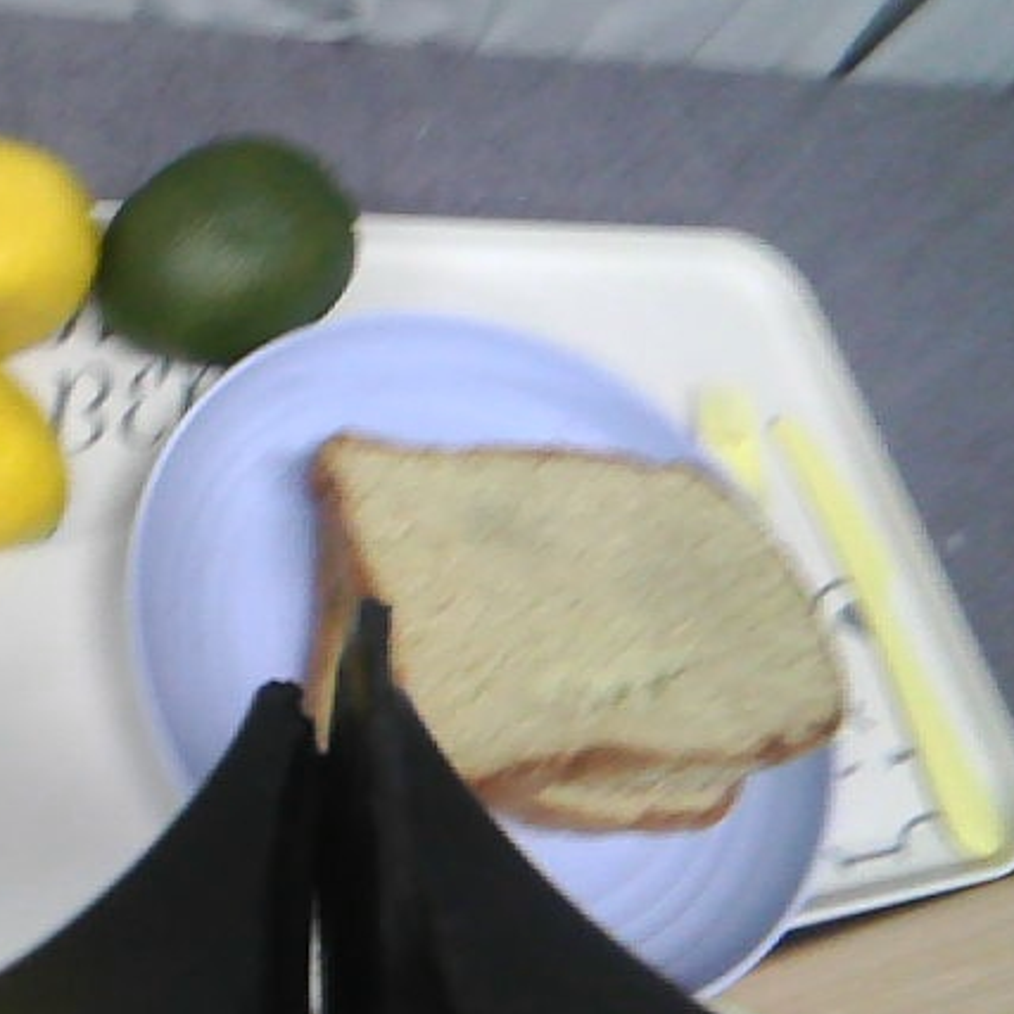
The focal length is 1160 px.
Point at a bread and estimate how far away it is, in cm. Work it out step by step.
Position in the image: (613, 651)
Edge pixels: (318, 620), (832, 657)
Size in pixels = √((832 − 318)² + (657 − 620)²) = 515 px
Physical size ≈ 14.6 cm
Distance from the camera = focal length × physical size / size in pixels = 1160 × 14.6 / 515 = 32.9 cm
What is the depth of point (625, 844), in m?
0.36
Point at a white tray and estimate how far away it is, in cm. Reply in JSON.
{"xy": [13, 782], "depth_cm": 30.5}
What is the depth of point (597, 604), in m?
0.32
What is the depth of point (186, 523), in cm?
35.0
